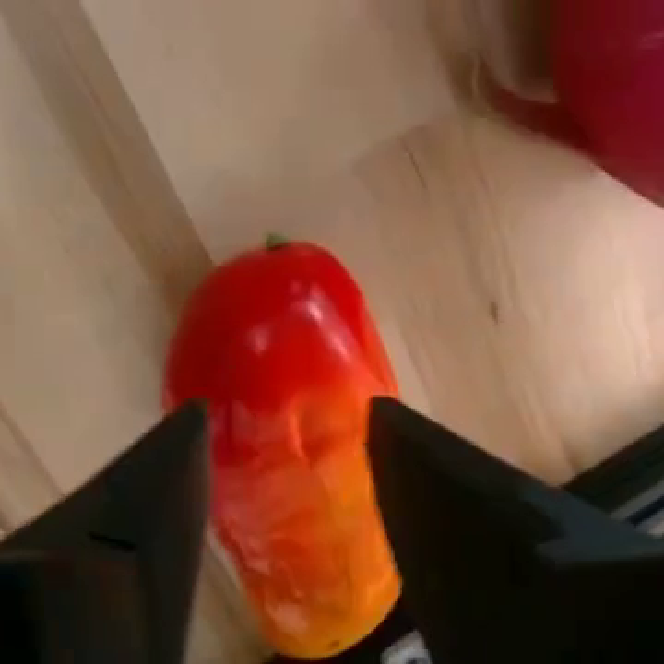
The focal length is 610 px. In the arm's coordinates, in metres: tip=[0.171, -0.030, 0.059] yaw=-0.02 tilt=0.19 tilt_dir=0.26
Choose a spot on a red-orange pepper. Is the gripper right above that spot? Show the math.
Red-orange pepper: at (279, 443)
Going straight down, the gripper lands at: (281, 391)
Gap right in the image ≈ -0.001 m
Gap up in the image ≈ -0.011 m
Image right, in the arm's axes = (cos(yaw), sin(yaw)) = (cos(-0.02), sin(-0.02)) = (1.000, -0.020)
Image up, in the arm's axes = (-sin(yaw), cos(yaw)) = (0.020, 1.000)
Move = gap right × image right + gap up × image up = -0.001 × (1.000, -0.020) + (-0.011) × (0.020, 1.000) = (-0.001, -0.011) m
Goal = tip + move = (0.171, -0.030) + (-0.001, -0.011) = (0.170, -0.041) m
Distance to move = √((-0.001)² + (-0.011)²) = 0.011 m
Lined up (within 0.02 m)? 0.011 < 0.02, so yes
